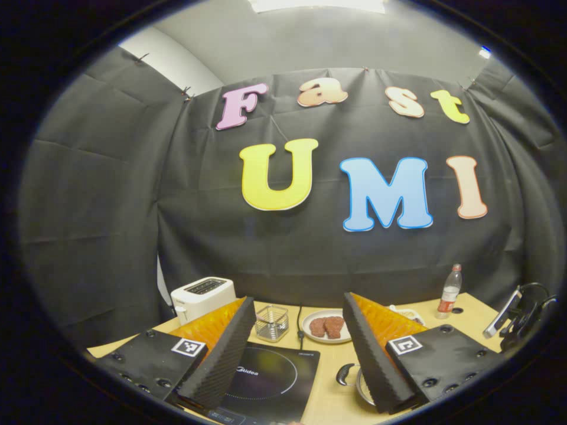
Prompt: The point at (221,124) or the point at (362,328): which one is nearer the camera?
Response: the point at (362,328)

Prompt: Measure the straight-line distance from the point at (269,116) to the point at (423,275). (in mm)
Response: 1069mm

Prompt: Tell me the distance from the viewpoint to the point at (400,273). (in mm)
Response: 576mm

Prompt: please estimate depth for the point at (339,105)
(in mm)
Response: 735mm

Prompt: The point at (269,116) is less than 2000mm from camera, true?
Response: yes

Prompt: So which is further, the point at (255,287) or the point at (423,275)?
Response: the point at (255,287)

